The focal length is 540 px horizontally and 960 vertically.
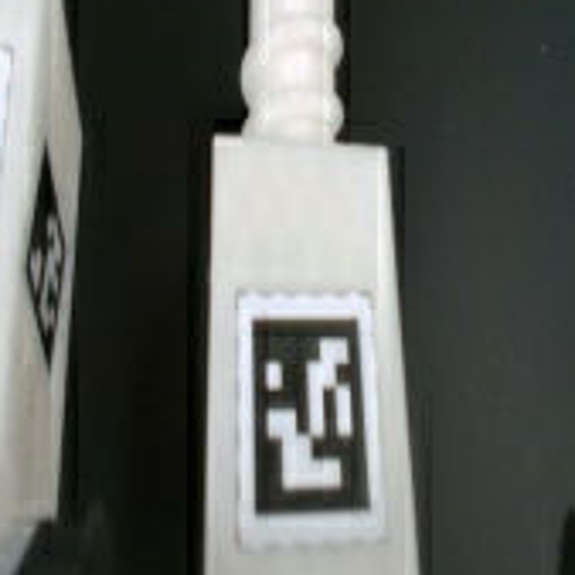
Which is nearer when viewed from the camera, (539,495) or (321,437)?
(321,437)

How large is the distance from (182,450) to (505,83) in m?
0.112

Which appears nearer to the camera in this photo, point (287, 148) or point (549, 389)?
point (287, 148)

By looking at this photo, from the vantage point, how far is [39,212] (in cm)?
10.7

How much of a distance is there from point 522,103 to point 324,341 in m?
0.097

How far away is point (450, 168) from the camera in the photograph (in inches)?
5.96

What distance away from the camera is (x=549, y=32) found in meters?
0.168

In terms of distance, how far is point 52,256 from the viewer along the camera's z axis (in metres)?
0.116

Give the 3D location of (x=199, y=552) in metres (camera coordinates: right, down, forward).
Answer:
(-0.019, 0.033, 0.119)

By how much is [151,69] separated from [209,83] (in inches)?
0.62

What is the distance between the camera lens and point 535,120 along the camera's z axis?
15.9 cm

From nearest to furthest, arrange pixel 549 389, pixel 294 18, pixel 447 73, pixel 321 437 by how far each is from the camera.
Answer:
pixel 321 437, pixel 294 18, pixel 549 389, pixel 447 73

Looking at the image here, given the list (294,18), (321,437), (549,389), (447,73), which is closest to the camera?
(321,437)

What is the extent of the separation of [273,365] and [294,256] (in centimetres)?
1.3

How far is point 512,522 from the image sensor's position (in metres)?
0.128

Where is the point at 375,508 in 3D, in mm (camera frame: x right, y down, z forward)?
(15, 21, 91)

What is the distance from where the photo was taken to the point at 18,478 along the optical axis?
9.4cm

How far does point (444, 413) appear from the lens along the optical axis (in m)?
0.133

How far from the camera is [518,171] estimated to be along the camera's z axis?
0.154 meters

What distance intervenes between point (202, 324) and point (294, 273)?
0.129ft

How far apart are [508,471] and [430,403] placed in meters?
0.021

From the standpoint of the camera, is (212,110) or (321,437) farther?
(212,110)

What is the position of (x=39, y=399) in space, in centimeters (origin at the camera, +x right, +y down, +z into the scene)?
(-4.8, 1.2, 10.6)
